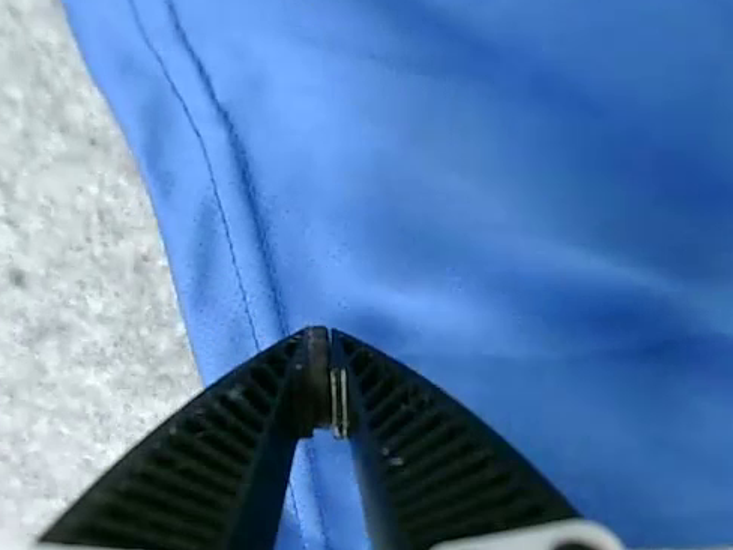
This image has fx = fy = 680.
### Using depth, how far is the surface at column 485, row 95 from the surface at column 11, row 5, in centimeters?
about 8.9 cm

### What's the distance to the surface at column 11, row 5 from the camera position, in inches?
about 4.7 in

